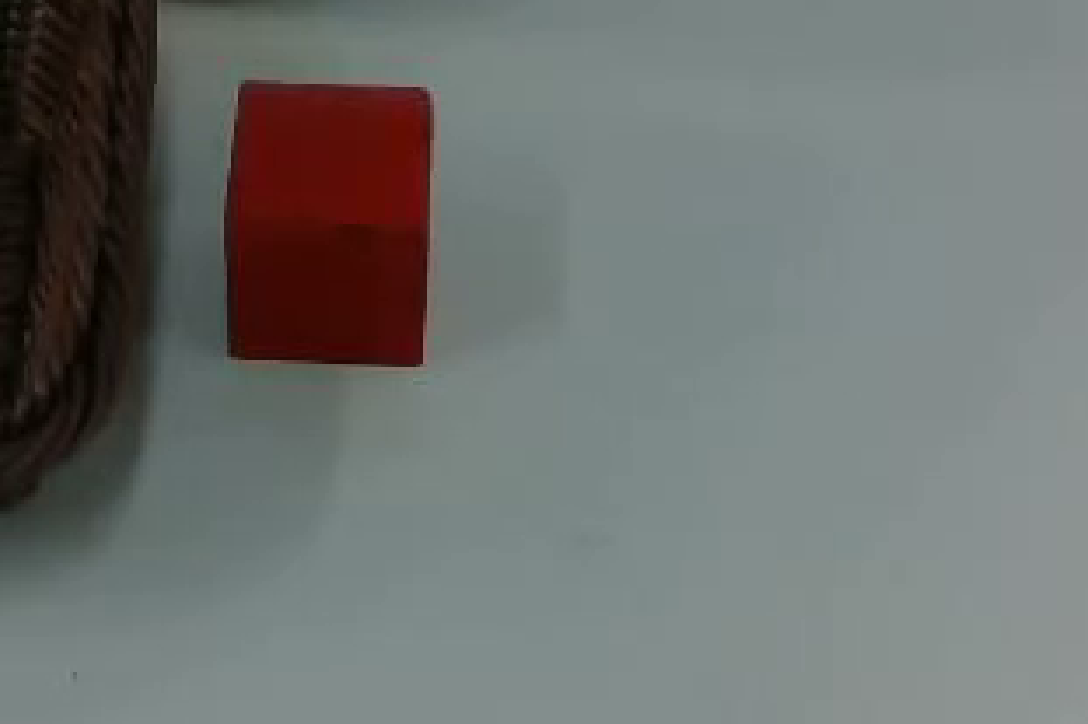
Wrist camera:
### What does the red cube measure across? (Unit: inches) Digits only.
1.8

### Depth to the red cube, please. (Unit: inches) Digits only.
19.2

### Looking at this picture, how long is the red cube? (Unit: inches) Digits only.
2.6

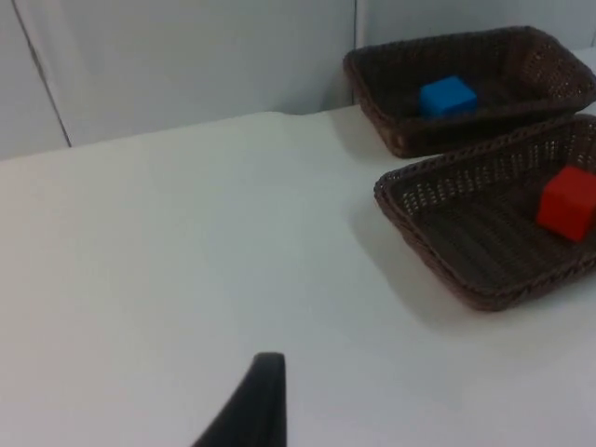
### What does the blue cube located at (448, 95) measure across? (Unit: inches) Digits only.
2.5

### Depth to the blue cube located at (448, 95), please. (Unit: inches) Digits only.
27.1

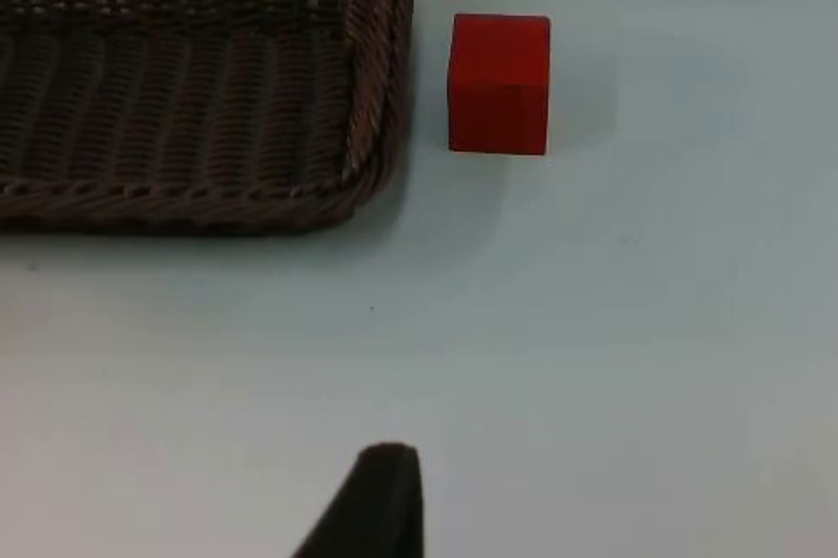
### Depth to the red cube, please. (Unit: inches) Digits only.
19.2

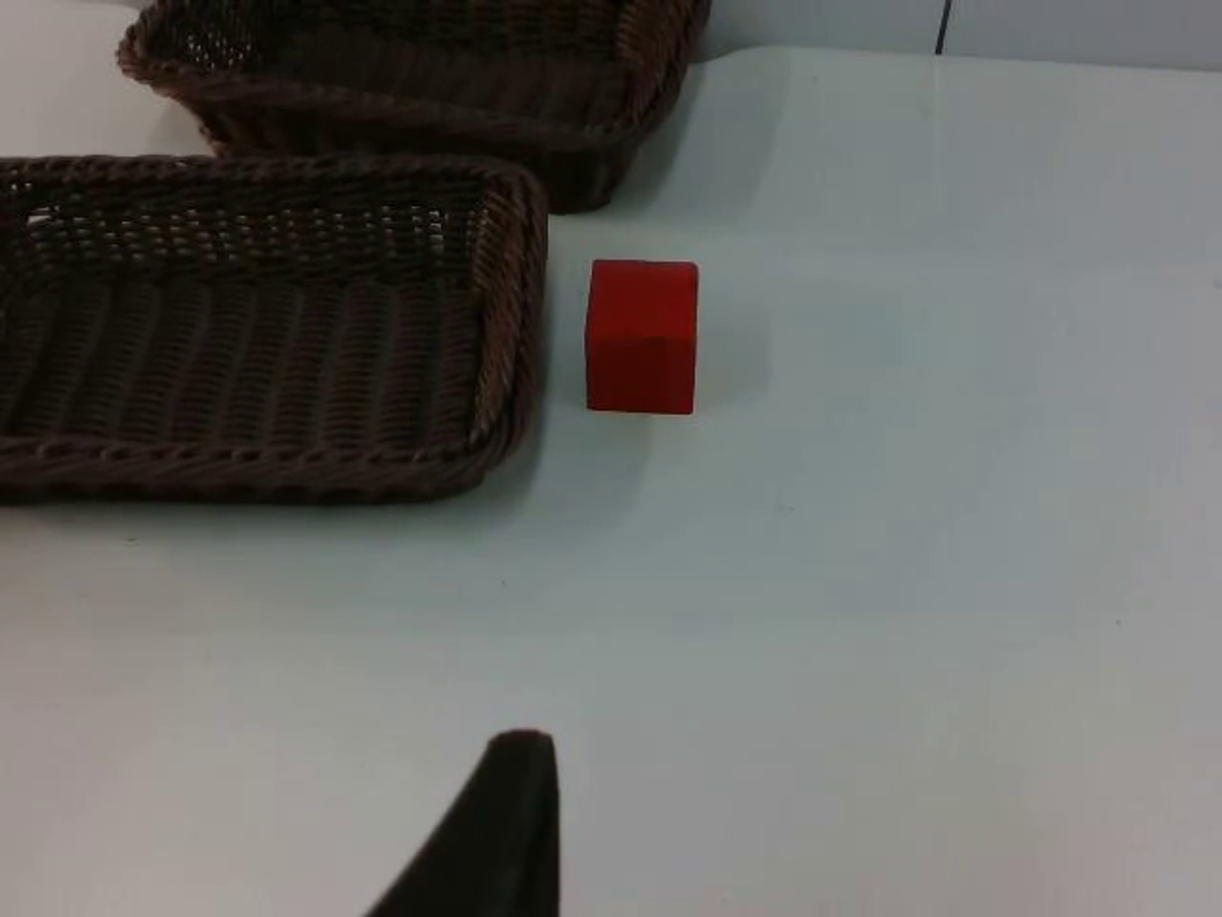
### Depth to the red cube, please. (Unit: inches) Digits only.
19.2

